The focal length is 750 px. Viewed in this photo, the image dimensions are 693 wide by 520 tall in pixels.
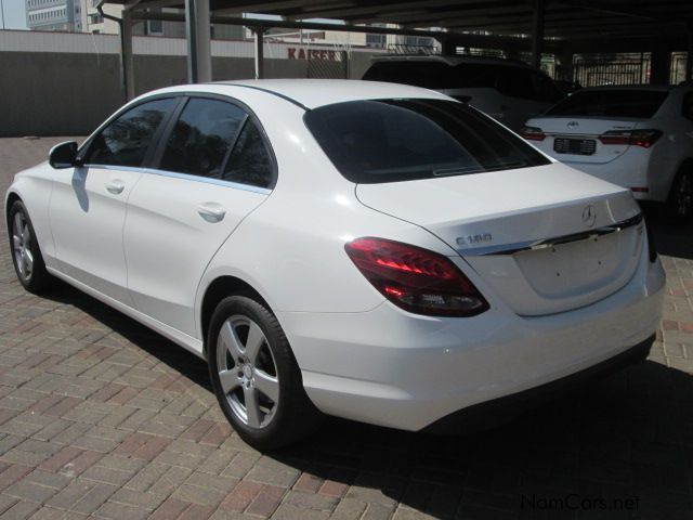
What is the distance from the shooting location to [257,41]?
844 inches

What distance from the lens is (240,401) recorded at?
350 cm

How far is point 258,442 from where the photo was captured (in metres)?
3.31

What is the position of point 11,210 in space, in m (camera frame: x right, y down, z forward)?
(-2.61, -0.38, 5.83)

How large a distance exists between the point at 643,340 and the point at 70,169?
12.0ft

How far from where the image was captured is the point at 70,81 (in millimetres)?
22438

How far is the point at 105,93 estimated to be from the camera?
23078 millimetres

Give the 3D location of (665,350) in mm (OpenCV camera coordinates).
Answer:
(1921, 545, 4516)

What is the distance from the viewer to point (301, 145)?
3291 millimetres

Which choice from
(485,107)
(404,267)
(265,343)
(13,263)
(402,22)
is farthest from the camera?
(402,22)

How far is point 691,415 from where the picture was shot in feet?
12.1

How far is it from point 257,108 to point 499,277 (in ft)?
4.93

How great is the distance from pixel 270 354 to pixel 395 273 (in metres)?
0.80

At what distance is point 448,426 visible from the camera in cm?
275

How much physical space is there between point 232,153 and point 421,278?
1.38 metres

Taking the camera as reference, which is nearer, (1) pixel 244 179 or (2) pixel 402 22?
(1) pixel 244 179

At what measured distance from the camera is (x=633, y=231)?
10.9 feet

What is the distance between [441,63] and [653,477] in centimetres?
831

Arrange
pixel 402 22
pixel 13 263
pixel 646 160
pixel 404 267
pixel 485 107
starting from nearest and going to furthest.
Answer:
pixel 404 267, pixel 13 263, pixel 646 160, pixel 485 107, pixel 402 22

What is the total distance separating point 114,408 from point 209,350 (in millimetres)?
702

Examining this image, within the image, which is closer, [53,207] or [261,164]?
[261,164]

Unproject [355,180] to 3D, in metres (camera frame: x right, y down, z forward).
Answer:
(0.04, -0.33, 3.10)

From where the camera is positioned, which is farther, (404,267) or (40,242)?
(40,242)
